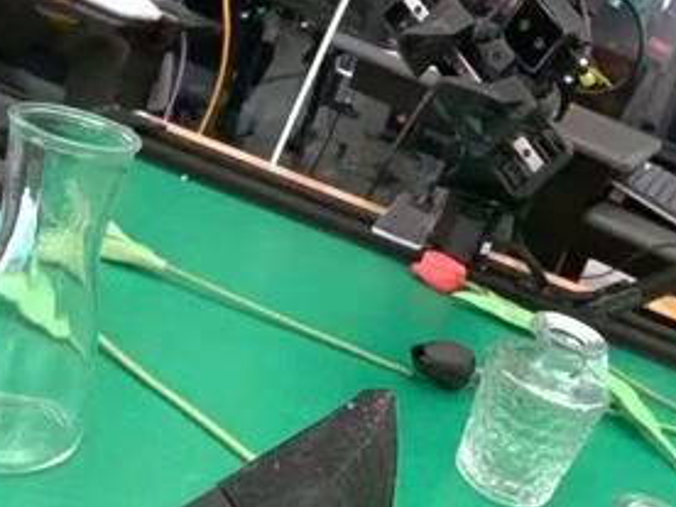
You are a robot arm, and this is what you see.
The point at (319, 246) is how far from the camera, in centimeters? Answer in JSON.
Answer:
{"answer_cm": 74.1}
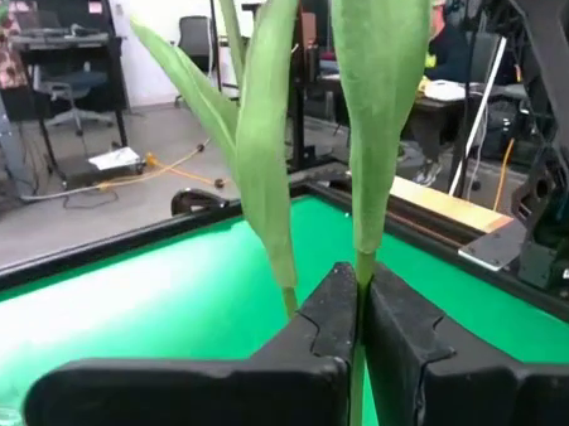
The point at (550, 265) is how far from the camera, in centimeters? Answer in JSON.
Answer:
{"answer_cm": 37.4}
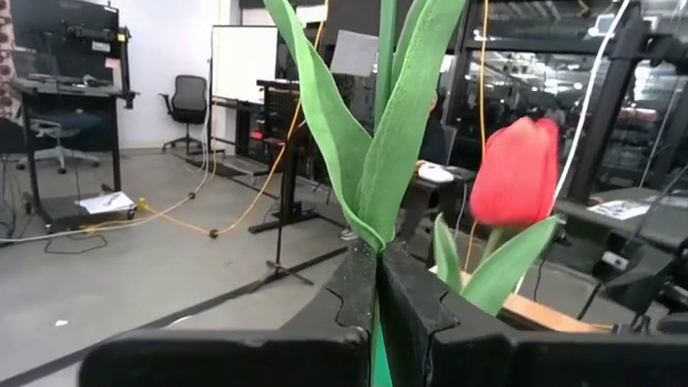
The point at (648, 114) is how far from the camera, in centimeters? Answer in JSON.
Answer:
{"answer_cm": 264.7}
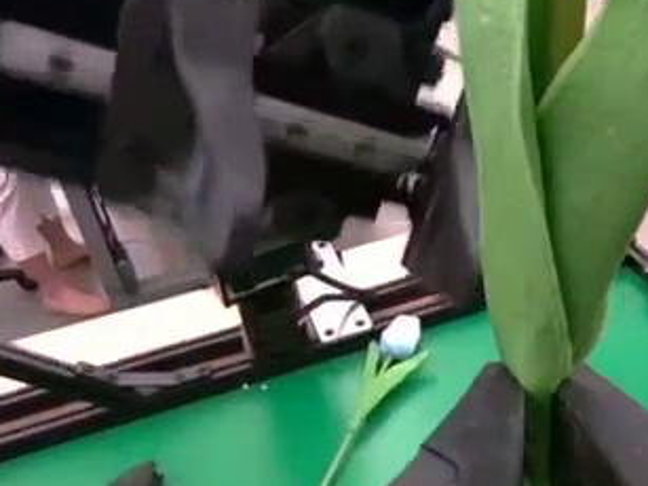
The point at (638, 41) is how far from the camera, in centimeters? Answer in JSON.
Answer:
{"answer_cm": 8.6}
